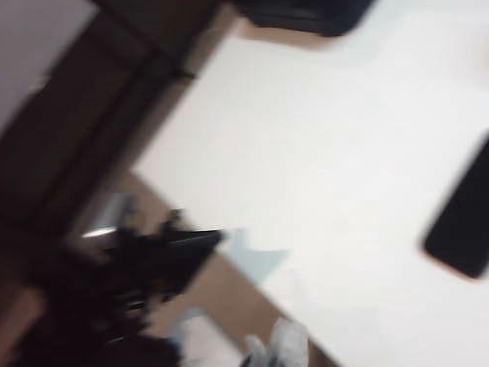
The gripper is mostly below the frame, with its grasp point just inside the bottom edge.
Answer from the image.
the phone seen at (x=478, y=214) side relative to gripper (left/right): Right
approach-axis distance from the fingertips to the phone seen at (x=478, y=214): 323 mm
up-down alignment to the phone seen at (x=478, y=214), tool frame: 191 mm down
